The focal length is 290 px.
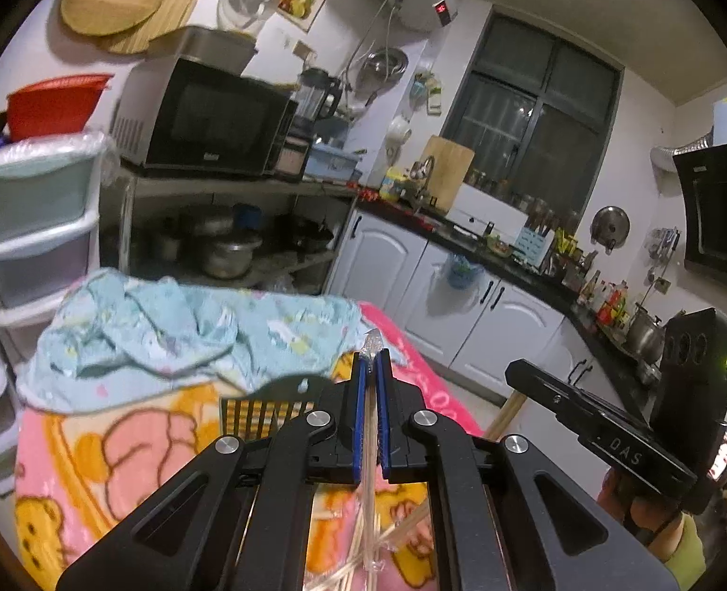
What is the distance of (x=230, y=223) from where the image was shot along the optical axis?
913mm

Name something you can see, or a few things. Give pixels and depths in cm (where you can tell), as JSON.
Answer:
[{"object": "yellow slotted holder", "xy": [263, 412], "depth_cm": 28.8}, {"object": "crumpled light-blue cloth", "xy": [187, 333], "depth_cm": 39.5}, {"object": "clear plastic sleeve", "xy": [368, 465]}]

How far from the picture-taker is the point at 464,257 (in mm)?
1336

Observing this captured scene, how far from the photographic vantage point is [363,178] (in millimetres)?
1692

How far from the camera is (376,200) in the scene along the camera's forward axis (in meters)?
1.446

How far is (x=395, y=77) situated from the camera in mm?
1374

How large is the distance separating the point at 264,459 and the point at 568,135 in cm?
233.8

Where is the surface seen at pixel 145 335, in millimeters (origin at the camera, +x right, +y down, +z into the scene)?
(-354, 66, 372)

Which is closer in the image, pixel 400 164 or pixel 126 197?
pixel 126 197

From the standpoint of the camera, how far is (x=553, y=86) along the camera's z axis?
1378 millimetres

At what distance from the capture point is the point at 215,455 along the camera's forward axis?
61 mm

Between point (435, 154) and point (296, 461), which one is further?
point (435, 154)

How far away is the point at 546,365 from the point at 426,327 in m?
0.676

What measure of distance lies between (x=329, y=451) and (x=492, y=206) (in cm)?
195.9

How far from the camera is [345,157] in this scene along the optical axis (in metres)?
1.255

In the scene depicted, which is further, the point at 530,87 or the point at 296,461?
the point at 530,87

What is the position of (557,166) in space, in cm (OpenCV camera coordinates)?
(134.8, -89.7, 154.6)

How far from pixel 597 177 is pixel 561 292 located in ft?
2.910
